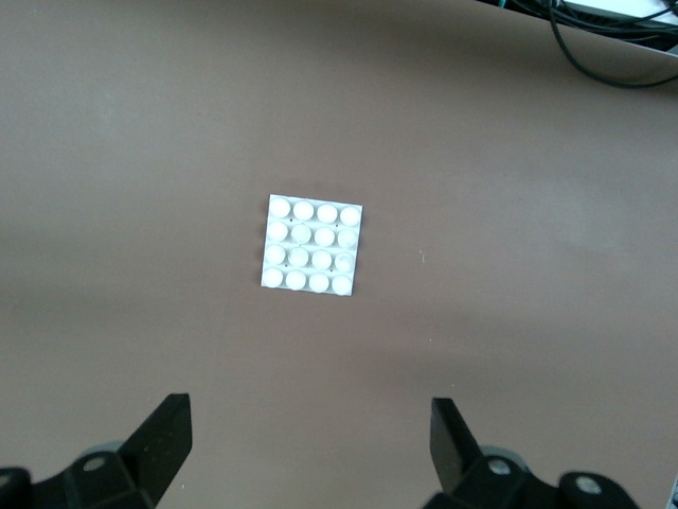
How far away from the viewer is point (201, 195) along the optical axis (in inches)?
21.96

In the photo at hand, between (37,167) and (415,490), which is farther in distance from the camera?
(415,490)

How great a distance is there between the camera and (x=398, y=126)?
1.850ft

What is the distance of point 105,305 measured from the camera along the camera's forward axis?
22.29 inches

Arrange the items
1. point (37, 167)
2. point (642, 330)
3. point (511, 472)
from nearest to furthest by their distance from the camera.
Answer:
point (511, 472) < point (37, 167) < point (642, 330)

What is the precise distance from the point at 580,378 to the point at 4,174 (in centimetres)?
86.8

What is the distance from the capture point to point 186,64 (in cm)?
53.7

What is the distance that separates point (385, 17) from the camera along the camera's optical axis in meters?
0.55

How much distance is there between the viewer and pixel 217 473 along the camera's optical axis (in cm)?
60.5

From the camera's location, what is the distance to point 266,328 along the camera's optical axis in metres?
0.58

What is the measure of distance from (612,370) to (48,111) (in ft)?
2.91

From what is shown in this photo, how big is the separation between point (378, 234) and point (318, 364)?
0.676 feet

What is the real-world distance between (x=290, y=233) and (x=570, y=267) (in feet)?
1.36

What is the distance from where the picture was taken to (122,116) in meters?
0.54

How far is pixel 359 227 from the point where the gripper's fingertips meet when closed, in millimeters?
425

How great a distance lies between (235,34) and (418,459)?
2.168 feet

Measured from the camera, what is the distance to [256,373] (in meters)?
0.59

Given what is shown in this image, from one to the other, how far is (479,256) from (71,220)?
56.8 cm

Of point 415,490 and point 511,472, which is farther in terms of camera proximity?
point 415,490

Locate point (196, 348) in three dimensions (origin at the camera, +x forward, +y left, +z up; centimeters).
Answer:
(58.1, 20.7, -13.1)

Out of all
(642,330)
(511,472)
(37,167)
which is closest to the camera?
(511,472)

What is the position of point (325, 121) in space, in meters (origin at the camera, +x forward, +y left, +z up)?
(0.557, 0.022, 0.183)

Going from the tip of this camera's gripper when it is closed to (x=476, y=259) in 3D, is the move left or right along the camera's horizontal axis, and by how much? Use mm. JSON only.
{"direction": "right", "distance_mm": 205}

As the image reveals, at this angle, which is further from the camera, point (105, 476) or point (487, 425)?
point (487, 425)

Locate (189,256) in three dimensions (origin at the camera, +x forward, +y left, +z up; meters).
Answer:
(0.566, 0.211, 0.000)

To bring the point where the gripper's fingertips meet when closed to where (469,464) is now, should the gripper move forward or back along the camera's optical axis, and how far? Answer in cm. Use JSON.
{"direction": "back", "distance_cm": 5.2}

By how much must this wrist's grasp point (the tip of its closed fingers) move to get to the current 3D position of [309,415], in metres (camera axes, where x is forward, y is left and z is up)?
(0.439, 0.036, -0.175)
